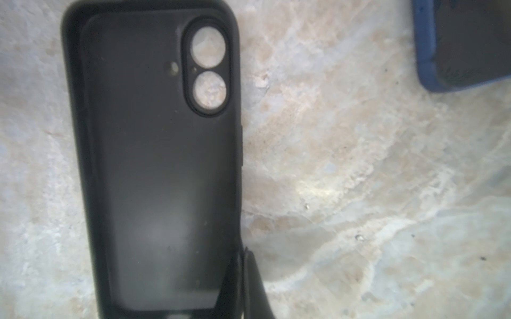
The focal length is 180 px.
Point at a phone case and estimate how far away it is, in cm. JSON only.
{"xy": [160, 158], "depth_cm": 9.1}
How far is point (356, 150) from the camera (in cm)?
8.9
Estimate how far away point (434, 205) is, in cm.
9.2
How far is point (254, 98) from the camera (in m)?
0.087
